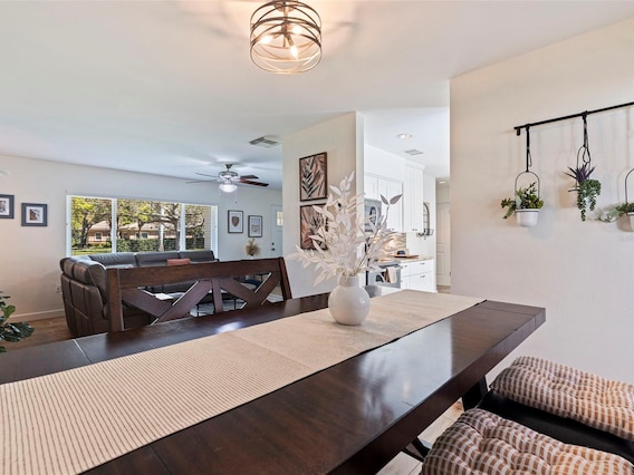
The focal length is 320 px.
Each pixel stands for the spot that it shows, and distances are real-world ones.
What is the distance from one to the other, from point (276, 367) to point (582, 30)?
2451 mm

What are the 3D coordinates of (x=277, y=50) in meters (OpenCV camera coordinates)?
(-0.25, -1.18, 1.99)

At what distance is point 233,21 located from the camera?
171 cm

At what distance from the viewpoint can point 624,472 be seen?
2.59ft

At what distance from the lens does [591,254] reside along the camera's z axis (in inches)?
75.1

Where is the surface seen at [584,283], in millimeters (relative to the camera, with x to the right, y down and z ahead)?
(1554, 271, 1936)

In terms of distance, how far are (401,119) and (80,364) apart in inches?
130

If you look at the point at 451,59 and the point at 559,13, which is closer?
the point at 559,13

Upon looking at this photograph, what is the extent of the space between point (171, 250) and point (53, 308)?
2.13 metres

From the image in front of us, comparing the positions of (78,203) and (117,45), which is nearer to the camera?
(117,45)

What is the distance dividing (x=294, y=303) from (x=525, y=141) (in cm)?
184

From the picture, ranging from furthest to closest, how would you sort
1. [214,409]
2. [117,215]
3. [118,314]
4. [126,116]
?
[117,215]
[126,116]
[118,314]
[214,409]

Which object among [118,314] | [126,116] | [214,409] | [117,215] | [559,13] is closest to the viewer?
[214,409]

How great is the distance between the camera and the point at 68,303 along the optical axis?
12.5ft

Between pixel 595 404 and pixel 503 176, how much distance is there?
1536mm

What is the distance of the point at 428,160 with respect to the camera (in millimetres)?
5097

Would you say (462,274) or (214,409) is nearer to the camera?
(214,409)

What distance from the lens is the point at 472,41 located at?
1.96 m

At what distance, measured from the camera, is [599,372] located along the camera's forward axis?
1.89 m

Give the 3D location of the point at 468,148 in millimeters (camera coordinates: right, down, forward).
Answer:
(1105, -653, 2395)

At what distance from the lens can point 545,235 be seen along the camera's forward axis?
6.78ft

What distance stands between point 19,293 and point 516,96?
21.1 ft

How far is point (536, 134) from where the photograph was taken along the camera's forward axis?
2.10m
